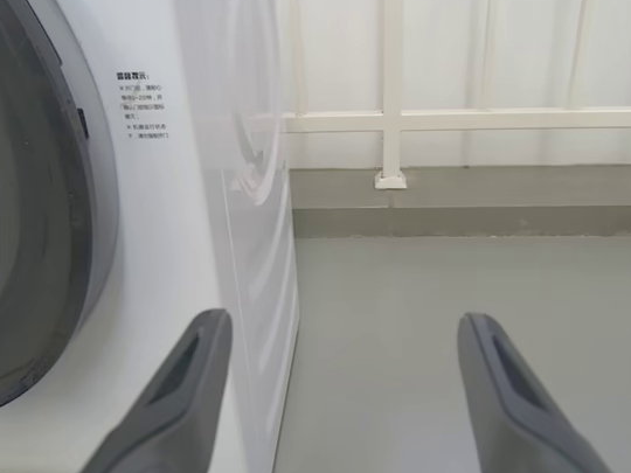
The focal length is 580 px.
**Estimate the distance from the camera to the point at (97, 317). (Unit: cm) Just the number.**
46.4

**For this image, is the camera closer to the point at (139, 174) or not, when compared with the point at (332, 229)? Write 1 for yes and 0 for no.**
1

**What's the range from the camera to the point at (532, 35)? (Unit: cm) Just the number.**
114.8

**What depth does the camera see the point at (545, 26) at? (Unit: cm) Just the number.**
113.8

